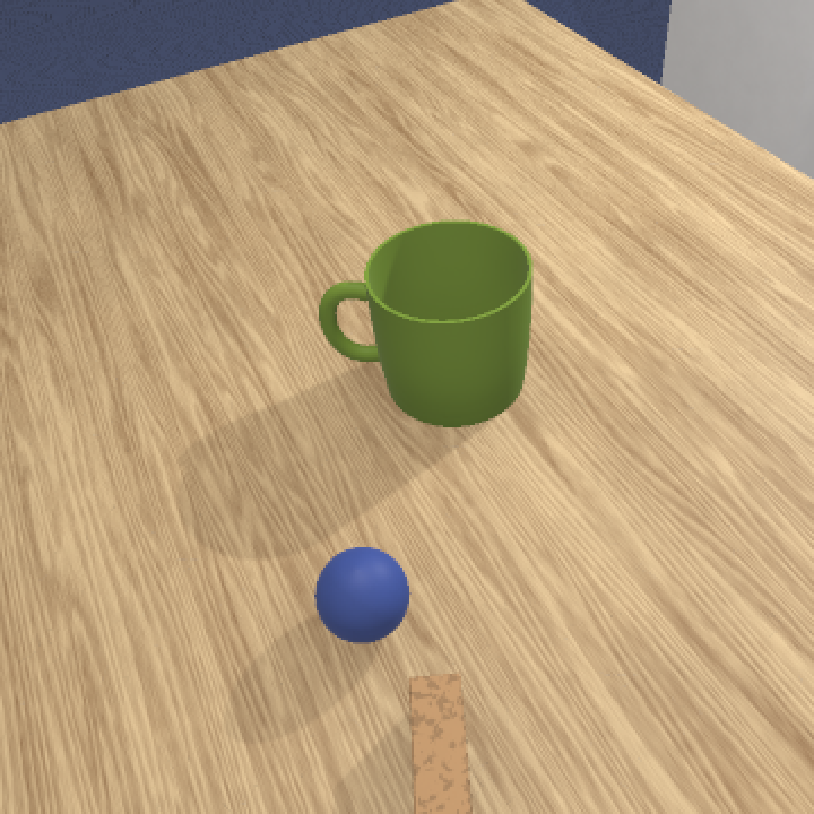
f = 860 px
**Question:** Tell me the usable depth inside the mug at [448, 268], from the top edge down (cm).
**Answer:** 7.5

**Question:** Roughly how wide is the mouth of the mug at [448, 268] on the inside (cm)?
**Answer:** 8.5

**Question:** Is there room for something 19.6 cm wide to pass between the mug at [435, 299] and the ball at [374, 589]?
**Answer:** No

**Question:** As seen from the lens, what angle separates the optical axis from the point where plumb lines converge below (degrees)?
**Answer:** 44

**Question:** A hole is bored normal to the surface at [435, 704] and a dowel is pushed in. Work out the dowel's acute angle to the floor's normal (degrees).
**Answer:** 0

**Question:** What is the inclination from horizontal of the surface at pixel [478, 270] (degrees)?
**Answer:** 88

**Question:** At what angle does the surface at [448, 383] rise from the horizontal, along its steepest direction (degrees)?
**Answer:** 87

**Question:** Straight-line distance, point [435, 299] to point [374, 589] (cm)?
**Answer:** 21.1

